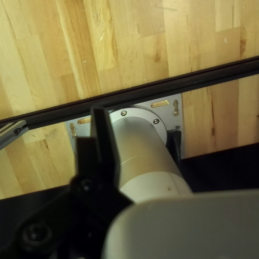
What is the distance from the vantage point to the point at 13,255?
0.279ft

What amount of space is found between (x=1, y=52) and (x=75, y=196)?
401 mm

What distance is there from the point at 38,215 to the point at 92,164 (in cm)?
3.0

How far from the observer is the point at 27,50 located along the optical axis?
448 millimetres

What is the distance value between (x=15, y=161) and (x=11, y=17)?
23.7 cm

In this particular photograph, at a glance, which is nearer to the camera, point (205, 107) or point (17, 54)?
point (17, 54)

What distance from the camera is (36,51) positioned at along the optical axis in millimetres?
451

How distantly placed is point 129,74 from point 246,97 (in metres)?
0.193

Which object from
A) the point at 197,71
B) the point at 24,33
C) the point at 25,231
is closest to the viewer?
the point at 25,231

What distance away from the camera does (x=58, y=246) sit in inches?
3.59

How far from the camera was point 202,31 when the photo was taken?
494mm

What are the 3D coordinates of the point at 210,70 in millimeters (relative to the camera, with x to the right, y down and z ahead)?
(118, -89, 526)

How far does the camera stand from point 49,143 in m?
0.530

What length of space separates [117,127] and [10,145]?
180 mm

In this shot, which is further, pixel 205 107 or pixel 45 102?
pixel 205 107

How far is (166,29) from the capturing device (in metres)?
0.481

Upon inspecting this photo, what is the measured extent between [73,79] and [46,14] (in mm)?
101

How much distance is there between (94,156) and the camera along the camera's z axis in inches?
4.83

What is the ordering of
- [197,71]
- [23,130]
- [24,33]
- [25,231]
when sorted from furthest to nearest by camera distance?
[197,71] → [23,130] → [24,33] → [25,231]

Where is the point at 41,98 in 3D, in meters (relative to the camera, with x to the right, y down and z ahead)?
(-0.134, -0.049, 0.488)

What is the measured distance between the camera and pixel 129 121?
499mm

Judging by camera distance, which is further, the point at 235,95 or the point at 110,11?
the point at 235,95

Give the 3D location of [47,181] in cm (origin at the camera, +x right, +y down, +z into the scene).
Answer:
(-14.4, 9.3, 56.7)
